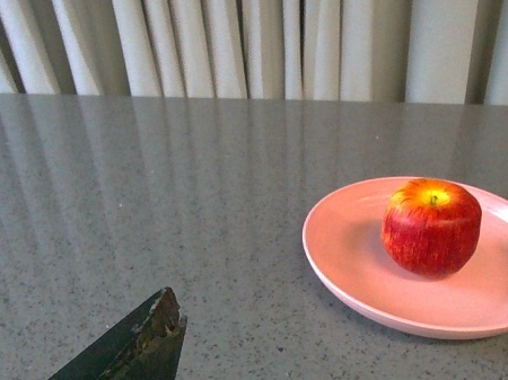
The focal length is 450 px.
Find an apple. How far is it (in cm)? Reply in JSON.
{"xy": [434, 215], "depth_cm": 30.4}
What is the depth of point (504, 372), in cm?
26.5
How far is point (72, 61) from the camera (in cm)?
70.8
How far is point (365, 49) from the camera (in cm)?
68.0
